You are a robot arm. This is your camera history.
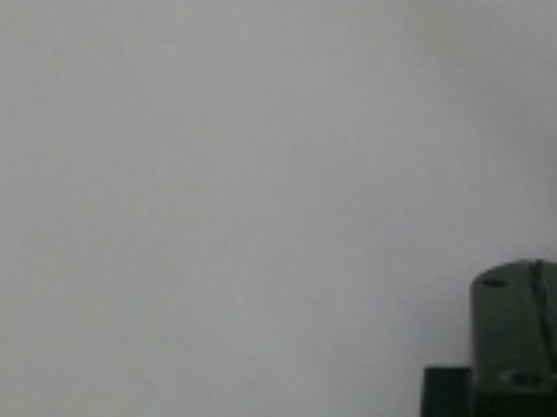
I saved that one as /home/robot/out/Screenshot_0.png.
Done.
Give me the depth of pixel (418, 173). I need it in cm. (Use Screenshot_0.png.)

11.3 cm

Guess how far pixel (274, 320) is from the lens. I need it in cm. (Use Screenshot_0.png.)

11.3 cm

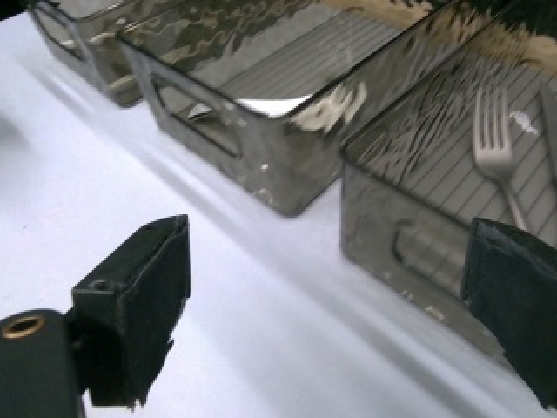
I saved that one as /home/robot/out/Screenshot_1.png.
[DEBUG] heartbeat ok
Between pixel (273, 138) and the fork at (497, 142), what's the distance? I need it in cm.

16.2 cm

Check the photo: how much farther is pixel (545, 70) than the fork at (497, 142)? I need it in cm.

5.2 cm

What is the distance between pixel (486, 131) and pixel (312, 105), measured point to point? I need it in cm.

14.7 cm

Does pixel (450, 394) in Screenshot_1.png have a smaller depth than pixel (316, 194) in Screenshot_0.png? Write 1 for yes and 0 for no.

0

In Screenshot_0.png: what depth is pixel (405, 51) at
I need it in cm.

11.8 cm

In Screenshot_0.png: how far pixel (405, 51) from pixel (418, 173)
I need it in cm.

2.0 cm

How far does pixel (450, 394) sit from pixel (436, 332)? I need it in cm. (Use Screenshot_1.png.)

2.8 cm

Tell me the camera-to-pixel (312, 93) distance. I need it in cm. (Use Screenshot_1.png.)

30.7 cm

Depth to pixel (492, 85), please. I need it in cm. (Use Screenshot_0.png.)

11.3 cm

